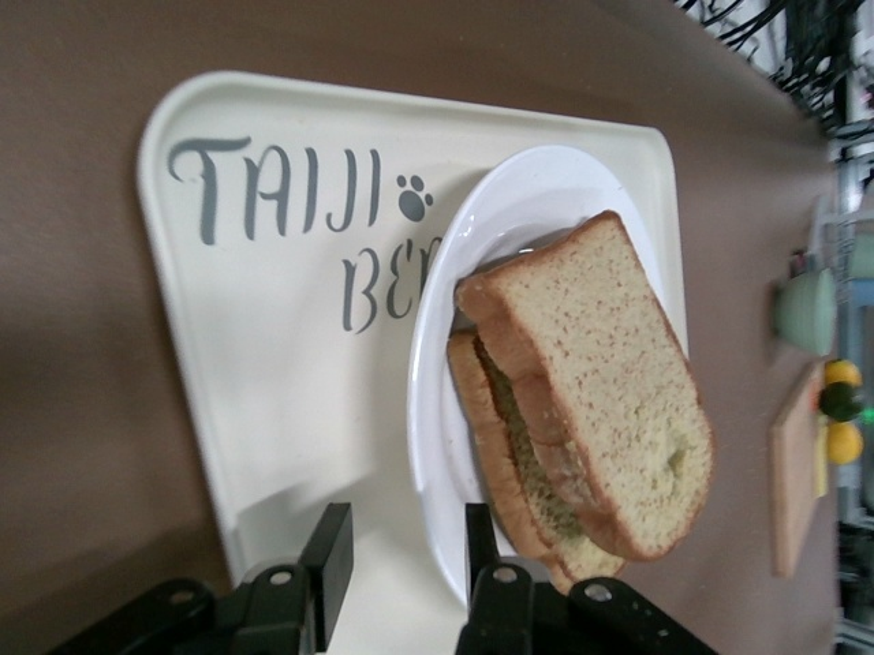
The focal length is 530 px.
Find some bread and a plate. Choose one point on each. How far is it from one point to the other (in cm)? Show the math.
Bread: pixel (568, 317), depth ≈ 21.1 cm
Plate: pixel (548, 190), depth ≈ 24.6 cm
Offset across the image ≈ 6.0 cm
Depth offset = 24.6 - 21.1 = 3.5 cm
Straight-line distance = √(offset across the image² + depth offset²) = √(6.0² + 3.5²) = 6.9 cm
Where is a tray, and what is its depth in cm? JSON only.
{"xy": [302, 201], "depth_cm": 18.0}
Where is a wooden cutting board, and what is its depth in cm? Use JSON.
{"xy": [799, 470], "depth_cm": 77.7}
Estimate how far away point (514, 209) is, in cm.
23.0
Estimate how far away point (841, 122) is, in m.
1.058
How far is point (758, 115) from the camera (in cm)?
65.2
